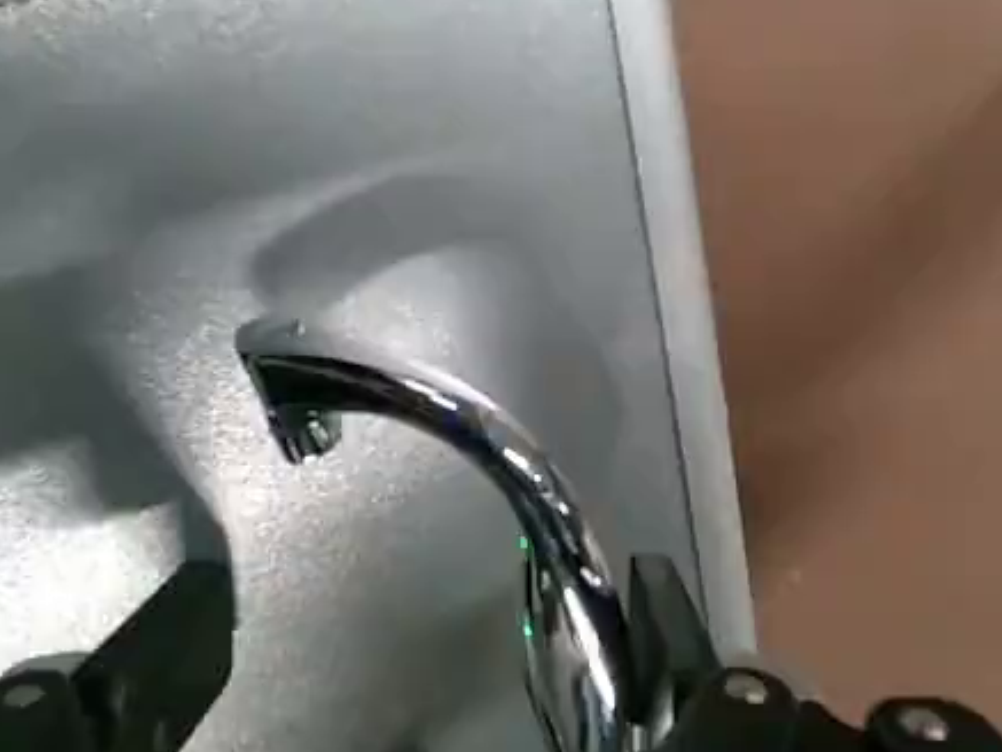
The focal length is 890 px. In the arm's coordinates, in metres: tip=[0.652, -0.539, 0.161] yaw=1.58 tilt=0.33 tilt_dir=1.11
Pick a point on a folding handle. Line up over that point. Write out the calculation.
Folding handle: at (494, 455)
Where the gripper would land: (421, 570)
Gap right in the picture: about 0.008 m
Gap up in the picture: about 0.030 m
Picture right, in the arm's axes = (cos(yaw), sin(yaw)) = (cos(1.58), sin(1.58)) = (-0.009, 1.000)
Picture up, in the arm's axes = (-sin(yaw), cos(yaw)) = (-1.000, -0.009)
Move = gap right * picture right + gap up * picture up = 0.008 * (-0.009, 1.000) + 0.030 * (-1.000, -0.009) = (-0.030, 0.008) m
Target = tip + move = (0.652, -0.539) + (-0.030, 0.008) = (0.622, -0.531) m
Length of the move = sqrt((-0.030)^2 + 0.008^2) = 0.031 m
Lined up already (within 0.02 m)? 0.031 >= 0.02, so no
